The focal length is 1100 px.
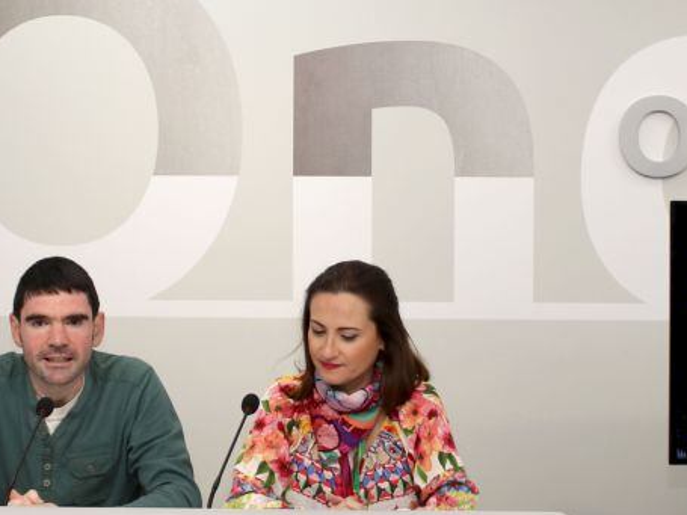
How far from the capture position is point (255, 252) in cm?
325

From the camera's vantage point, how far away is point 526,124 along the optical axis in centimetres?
324

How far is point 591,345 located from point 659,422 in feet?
1.02

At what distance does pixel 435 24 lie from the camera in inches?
128

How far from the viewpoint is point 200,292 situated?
3251 mm

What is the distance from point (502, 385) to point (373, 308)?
3.36 ft

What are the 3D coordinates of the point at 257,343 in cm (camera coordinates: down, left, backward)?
(26, 26, -327)

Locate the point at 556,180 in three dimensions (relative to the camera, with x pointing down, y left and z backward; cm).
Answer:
(-22, -62, -323)

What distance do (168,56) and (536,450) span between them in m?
1.59

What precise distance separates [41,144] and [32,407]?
1058 mm

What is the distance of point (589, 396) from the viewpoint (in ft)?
10.6

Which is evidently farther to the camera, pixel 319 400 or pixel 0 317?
pixel 0 317

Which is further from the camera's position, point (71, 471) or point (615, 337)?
point (615, 337)

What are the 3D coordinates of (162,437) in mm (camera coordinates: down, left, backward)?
(401, 404, -2417)

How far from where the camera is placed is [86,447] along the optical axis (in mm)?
2417

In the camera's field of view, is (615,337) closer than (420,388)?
No

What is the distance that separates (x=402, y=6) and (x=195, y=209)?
84cm

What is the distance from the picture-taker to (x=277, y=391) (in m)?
2.33

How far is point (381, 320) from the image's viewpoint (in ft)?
7.72

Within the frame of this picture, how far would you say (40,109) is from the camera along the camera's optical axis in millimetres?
3253

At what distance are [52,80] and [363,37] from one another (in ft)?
3.02
